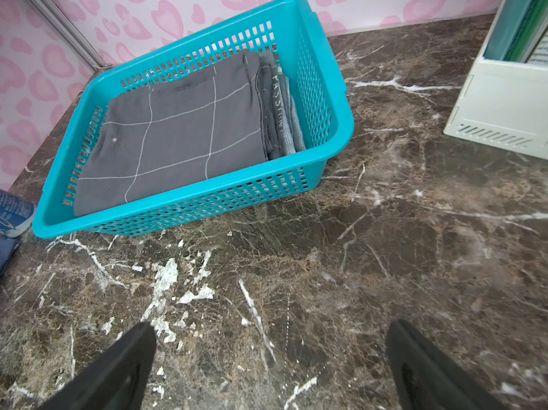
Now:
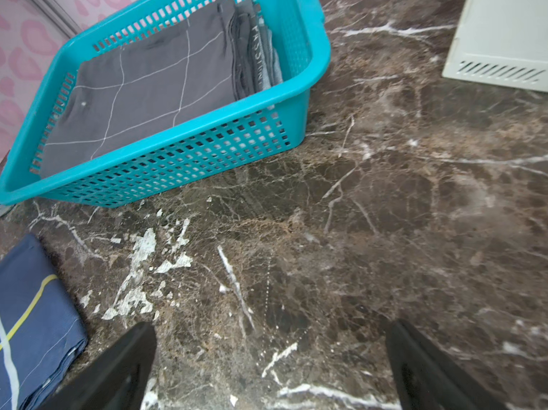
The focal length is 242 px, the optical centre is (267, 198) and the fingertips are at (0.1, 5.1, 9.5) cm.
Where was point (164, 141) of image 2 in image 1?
[201, 192]
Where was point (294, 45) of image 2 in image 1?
[314, 102]
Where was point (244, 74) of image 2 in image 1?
[269, 125]
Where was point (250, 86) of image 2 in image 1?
[274, 135]
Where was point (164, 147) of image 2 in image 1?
[201, 196]
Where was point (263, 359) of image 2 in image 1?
[285, 392]
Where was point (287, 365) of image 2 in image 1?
[308, 399]
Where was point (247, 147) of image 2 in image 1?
[270, 190]
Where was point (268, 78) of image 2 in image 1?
[288, 125]
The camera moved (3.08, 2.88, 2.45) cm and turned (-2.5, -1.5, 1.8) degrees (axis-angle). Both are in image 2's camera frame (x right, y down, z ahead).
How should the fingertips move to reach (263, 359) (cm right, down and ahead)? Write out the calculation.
Same point in image 1: (285, 392)
Lens distortion: small
Corrected for the turn = (285, 392) rotated by (2.5, 1.5, -1.8) degrees = (296, 375)
Parallax in x = 296 − 263 = 33 px
Pixels from centre = 296 − 267 = 29 px
Depth = (focal length × move right − pixels from centre × move ahead) ÷ parallax = (242 × 3.08 − 29 × 2.45) ÷ 33 = (745.36 − 71.05) ÷ 33 = 674.31 ÷ 33 = 20.4 cm
Right of the camera ≈ -0.3 cm
Down from the camera ≈ 12.7 cm
Offset = (right, down, depth) − fingertips = (-0.3, 12.7, 20.4) − (0.1, 5.1, 9.5) = (-0.4, 7.6, 10.9) cm
Between the fingers? no
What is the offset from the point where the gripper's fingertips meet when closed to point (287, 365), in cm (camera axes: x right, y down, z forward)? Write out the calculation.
Same point in image 1: (308, 399)
Lens distortion: small
Corrected for the turn = (308, 399) rotated by (2.5, 1.5, -1.8) degrees = (319, 381)
Parallax in x = 319 − 287 = 32 px
Pixels from centre = 319 − 267 = 52 px
Depth = (focal length × move right − pixels from centre × move ahead) ÷ parallax = (242 × 3.08 − 52 × 2.45) ÷ 32 = (745.36 − 127.4) ÷ 32 = 617.96 ÷ 32 = 19.3 cm
Right of the camera ≈ 1.6 cm
Down from the camera ≈ 12.5 cm
Offset = (right, down, depth) − fingertips = (1.6, 12.5, 19.3) − (0.1, 5.1, 9.5) = (1.5, 7.4, 9.8) cm
Between the fingers? no
